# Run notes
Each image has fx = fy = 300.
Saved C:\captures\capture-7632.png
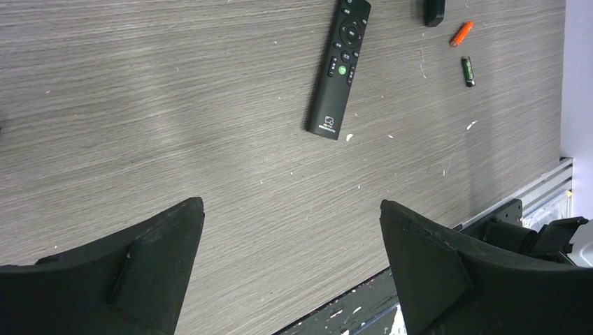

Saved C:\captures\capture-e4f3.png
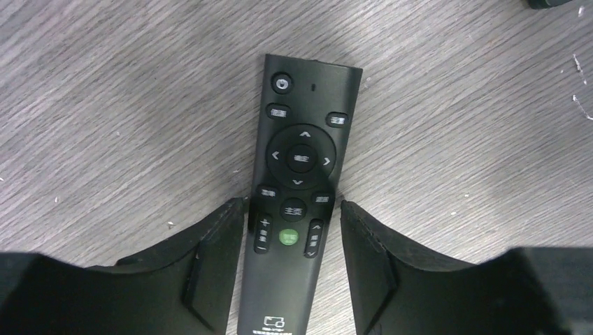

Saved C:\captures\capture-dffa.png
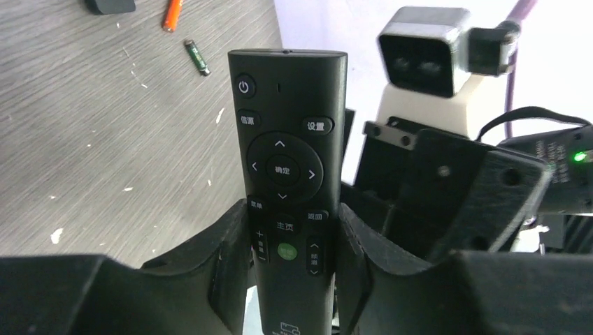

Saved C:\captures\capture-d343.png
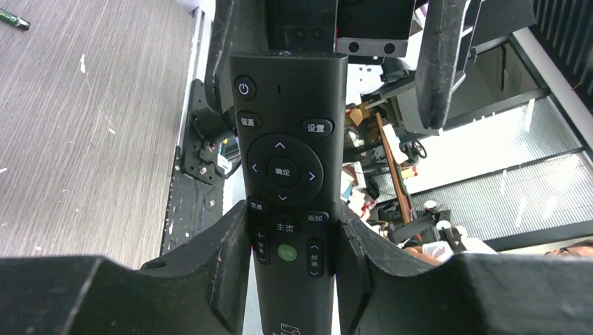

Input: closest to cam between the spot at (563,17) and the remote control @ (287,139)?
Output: The remote control @ (287,139).
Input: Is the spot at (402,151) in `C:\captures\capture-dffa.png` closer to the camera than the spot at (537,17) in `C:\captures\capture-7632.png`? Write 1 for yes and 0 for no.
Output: 1
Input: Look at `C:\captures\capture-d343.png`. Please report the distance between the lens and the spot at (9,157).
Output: ~277 millimeters.
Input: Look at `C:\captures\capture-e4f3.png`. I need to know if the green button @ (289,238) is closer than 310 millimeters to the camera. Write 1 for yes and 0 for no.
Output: 1
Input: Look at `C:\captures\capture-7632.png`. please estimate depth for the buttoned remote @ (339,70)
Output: ~314 millimeters.
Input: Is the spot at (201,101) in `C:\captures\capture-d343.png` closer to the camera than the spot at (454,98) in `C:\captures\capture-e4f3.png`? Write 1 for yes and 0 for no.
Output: 0
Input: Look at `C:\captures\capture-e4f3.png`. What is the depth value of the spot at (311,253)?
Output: ~145 millimeters.
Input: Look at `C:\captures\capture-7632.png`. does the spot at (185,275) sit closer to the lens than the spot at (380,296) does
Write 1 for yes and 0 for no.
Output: 1
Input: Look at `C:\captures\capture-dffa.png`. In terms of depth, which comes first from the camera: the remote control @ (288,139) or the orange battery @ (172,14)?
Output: The remote control.
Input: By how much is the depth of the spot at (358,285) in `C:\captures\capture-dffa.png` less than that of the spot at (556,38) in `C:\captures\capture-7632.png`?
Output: 464 millimeters.
